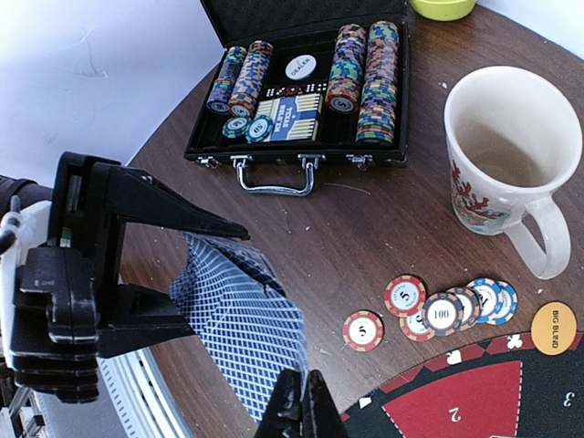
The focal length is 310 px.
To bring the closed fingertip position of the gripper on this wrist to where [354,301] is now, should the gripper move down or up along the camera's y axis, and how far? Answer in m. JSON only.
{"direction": "down", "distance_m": 0.030}

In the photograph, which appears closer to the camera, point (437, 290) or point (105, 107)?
point (437, 290)

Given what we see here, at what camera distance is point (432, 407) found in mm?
228

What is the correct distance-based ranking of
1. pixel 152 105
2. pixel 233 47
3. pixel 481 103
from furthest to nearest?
1. pixel 152 105
2. pixel 233 47
3. pixel 481 103

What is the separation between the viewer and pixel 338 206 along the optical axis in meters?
0.332

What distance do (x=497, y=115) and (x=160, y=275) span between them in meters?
0.443

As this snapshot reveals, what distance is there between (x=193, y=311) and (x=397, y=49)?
350 mm

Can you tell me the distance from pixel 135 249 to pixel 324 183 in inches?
12.69

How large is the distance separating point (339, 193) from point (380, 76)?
0.139 metres

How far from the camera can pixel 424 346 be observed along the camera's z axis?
0.254m

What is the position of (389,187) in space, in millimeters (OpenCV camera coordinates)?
(97, -30, 315)

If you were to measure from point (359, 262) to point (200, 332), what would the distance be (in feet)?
0.645

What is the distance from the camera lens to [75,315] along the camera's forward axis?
0.190 ft

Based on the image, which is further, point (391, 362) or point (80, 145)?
point (80, 145)

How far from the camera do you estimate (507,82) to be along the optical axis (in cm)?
16.4

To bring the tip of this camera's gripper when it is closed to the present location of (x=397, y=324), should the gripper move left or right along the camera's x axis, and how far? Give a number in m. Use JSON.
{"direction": "right", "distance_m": 0.094}

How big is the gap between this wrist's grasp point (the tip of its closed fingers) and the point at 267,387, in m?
0.019

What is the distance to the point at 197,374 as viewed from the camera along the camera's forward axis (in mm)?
340

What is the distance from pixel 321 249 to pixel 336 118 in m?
0.157

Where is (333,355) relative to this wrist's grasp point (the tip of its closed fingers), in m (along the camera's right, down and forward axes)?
(0.035, 0.084, 0.193)

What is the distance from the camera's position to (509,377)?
207 mm

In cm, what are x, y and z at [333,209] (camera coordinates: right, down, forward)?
(4.0, -0.7, 33.3)

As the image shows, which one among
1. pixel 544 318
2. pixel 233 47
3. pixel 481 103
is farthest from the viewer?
pixel 233 47

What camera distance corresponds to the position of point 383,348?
0.269m

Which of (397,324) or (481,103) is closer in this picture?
(481,103)

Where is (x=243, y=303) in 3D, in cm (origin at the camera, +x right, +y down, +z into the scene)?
(-2.3, 3.7, 12.7)

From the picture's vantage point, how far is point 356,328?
28.4cm
